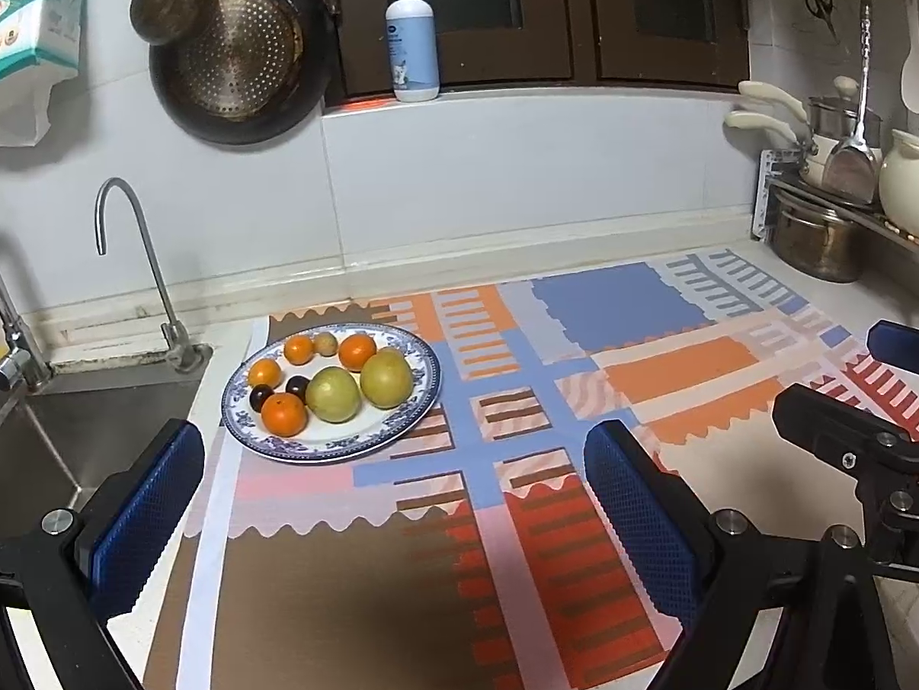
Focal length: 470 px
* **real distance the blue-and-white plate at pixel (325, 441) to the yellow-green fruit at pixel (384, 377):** 7.7 centimeters.
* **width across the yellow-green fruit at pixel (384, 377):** 4.6 centimeters.
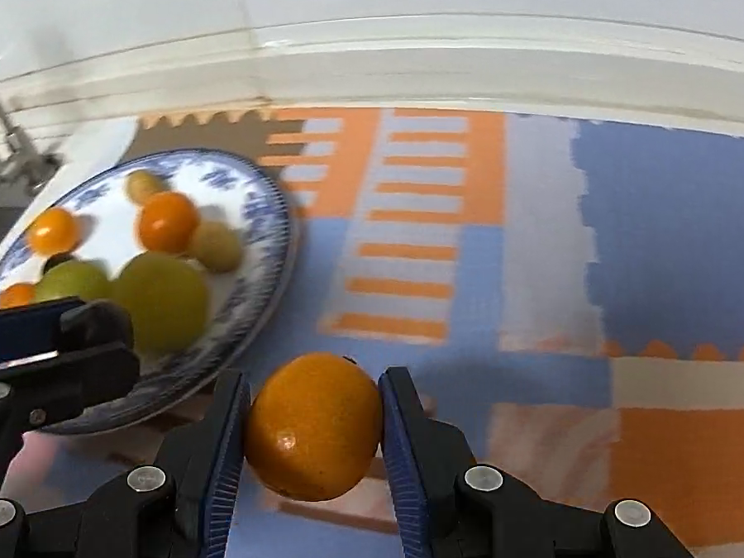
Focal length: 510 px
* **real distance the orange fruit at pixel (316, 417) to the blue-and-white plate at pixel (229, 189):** 23.0 centimeters.
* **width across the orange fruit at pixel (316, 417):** 3.0 centimeters.
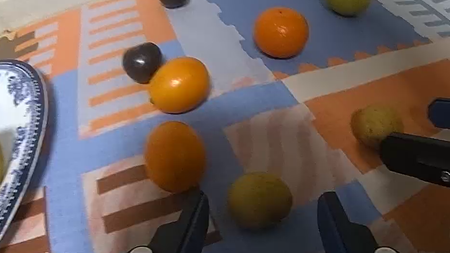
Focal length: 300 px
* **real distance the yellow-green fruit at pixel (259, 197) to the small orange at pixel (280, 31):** 12.3 centimeters.
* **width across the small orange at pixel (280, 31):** 4.0 centimeters.
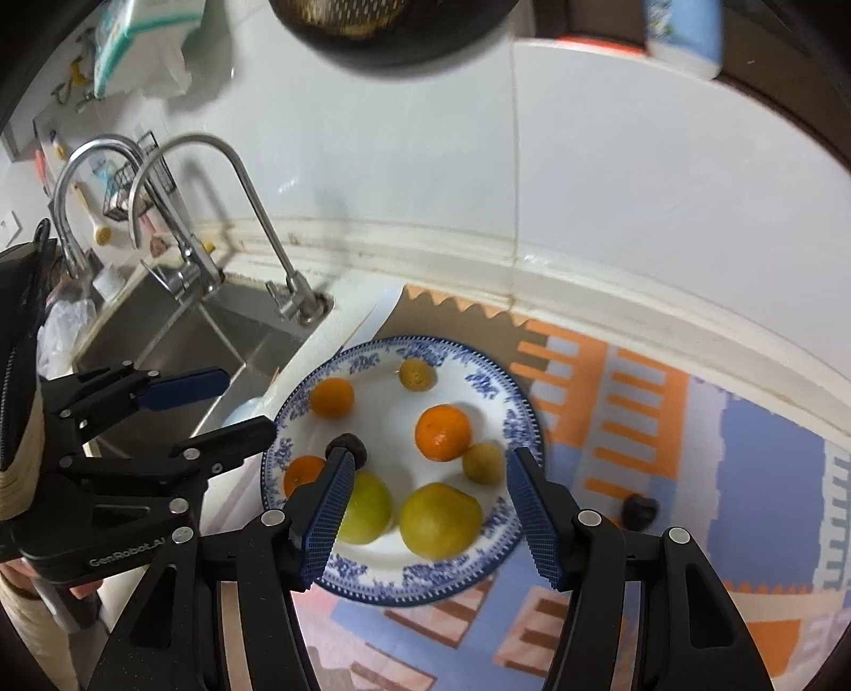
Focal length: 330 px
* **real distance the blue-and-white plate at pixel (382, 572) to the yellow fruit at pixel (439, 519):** 6.3 centimeters.
